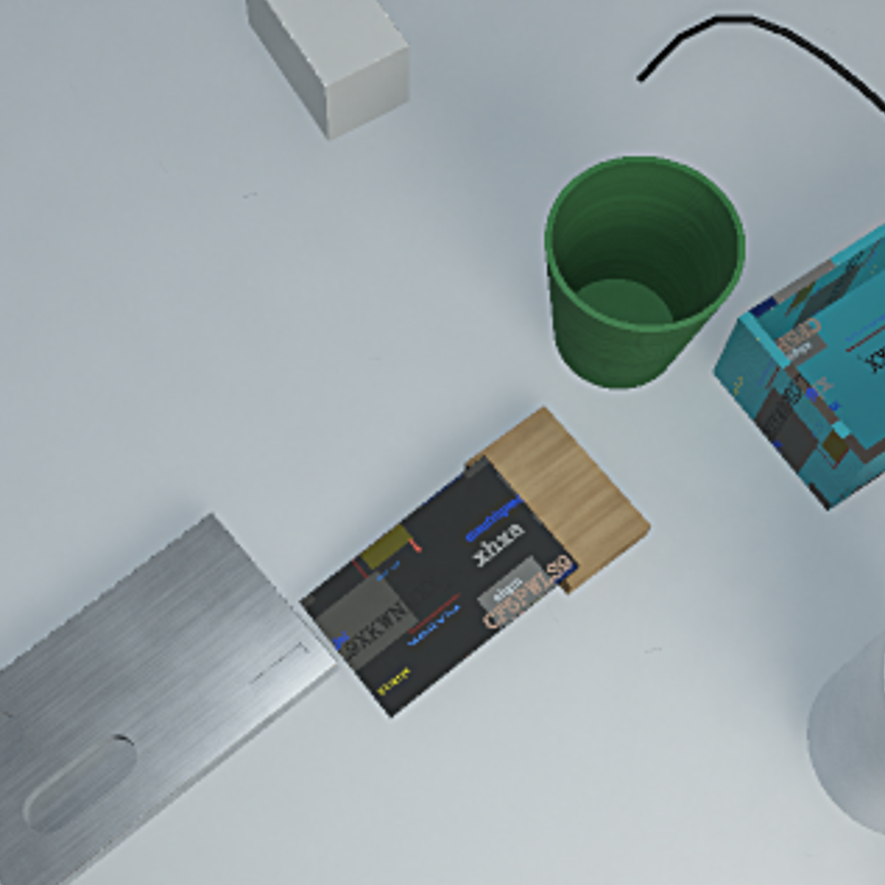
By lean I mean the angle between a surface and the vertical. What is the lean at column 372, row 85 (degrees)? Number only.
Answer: 0
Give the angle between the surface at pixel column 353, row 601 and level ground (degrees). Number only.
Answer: 8
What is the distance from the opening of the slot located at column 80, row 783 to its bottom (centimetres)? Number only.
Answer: 1.1
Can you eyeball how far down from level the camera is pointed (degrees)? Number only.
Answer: 67
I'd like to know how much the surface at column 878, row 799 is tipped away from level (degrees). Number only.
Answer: 90
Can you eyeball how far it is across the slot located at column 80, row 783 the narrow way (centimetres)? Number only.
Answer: 2.1
